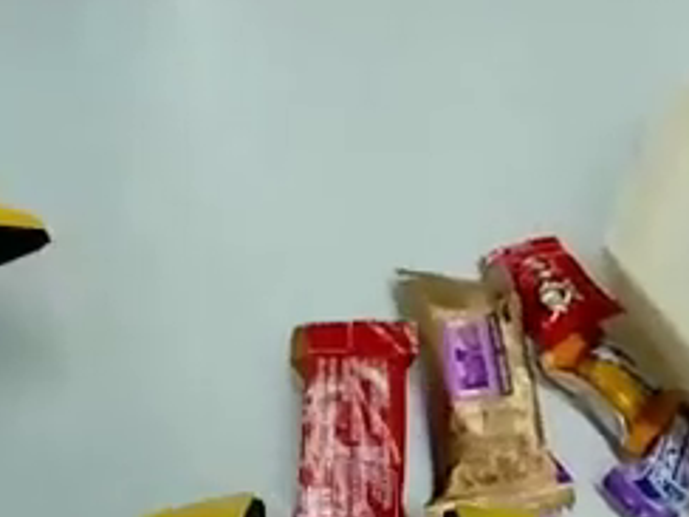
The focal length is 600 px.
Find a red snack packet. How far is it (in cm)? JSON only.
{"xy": [348, 363], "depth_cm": 16.3}
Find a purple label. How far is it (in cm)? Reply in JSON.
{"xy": [472, 357], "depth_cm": 16.3}
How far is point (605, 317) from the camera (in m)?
0.181
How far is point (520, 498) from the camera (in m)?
0.141
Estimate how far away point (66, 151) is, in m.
0.258
